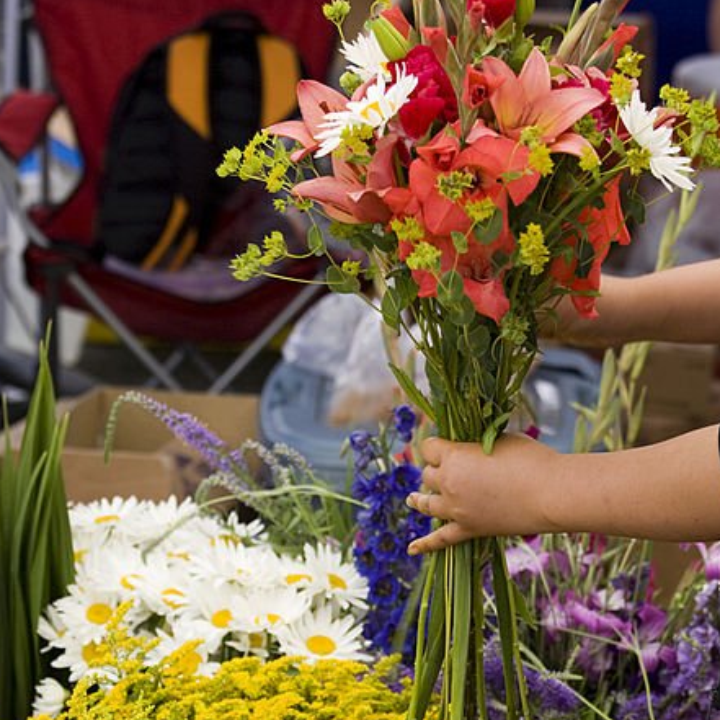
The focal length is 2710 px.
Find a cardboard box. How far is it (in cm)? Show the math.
Location: (144, 443)
Endpoints: (62, 464), (257, 417)
Size in the image = √((257 - 62)² + (464 - 417)²) = 201 px
True size ≈ 27.9 cm
Depth = focal length · true size / size in the image = 2710 · 27.9 / 201 = 376.2 cm
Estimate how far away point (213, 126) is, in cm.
558.9
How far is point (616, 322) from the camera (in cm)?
261.3
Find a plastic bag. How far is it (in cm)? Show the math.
Location: (371, 373)
Endpoints: (350, 426), (381, 314)
Size in the image = √((381 - 350)² + (426 - 314)²) = 116 px
True size ≈ 18.7 cm
Depth = focal length · true size / size in the image = 2710 · 18.7 / 116 = 436.9 cm
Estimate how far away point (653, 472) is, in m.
2.409
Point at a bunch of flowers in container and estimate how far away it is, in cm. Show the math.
Location: (196, 593)
Endpoints: (56, 603), (364, 596)
Size in the image = √((364 - 56)² + (603 - 596)²) = 308 px
True size ≈ 32.9 cm
Depth = focal length · true size / size in the image = 2710 · 32.9 / 308 = 289.5 cm
